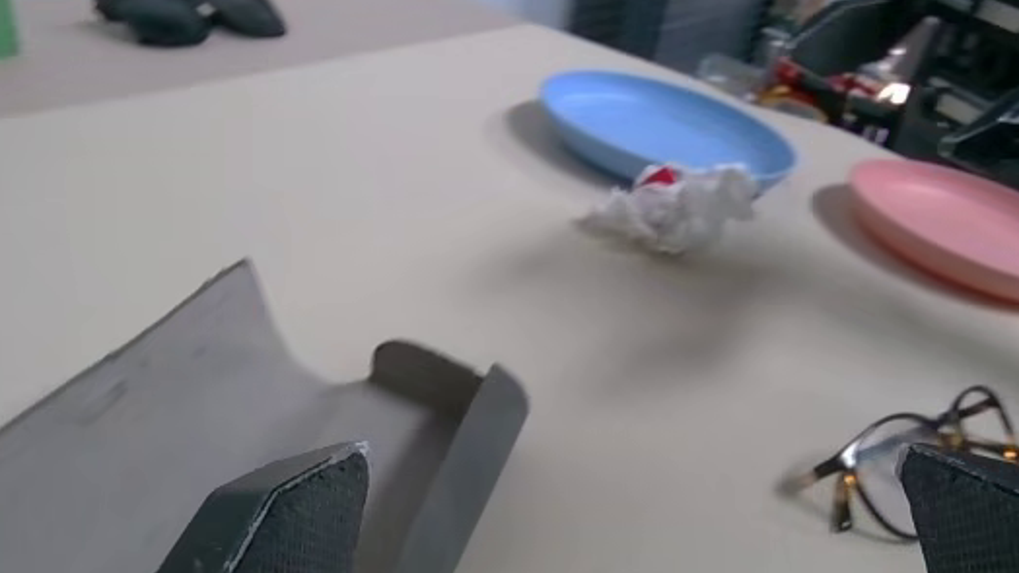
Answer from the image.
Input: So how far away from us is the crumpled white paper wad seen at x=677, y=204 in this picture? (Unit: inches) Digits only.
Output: 16.4
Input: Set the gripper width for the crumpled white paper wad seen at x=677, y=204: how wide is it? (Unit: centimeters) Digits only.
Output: 4.7
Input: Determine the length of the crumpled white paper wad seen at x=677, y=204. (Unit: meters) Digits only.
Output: 0.085
